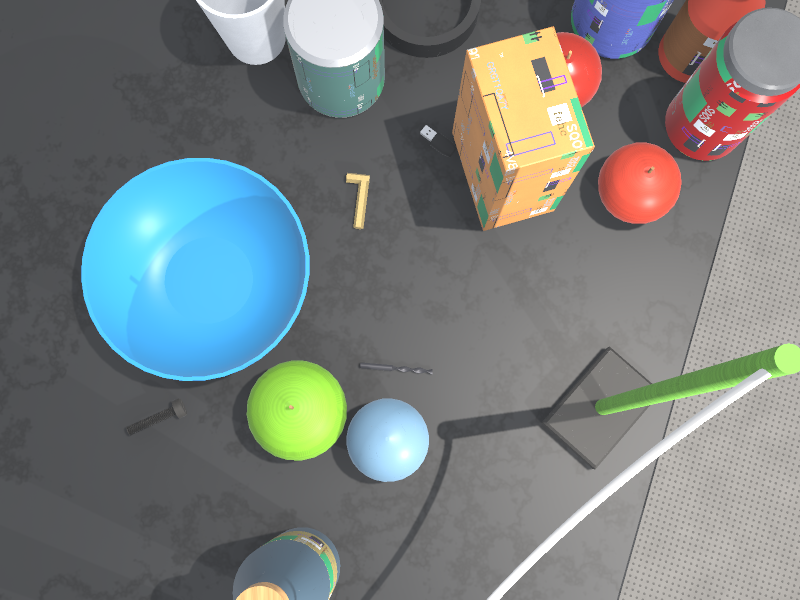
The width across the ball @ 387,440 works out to 6.0 cm.
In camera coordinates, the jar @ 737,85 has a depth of 65.2 cm.
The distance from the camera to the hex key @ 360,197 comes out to 77.0 cm.
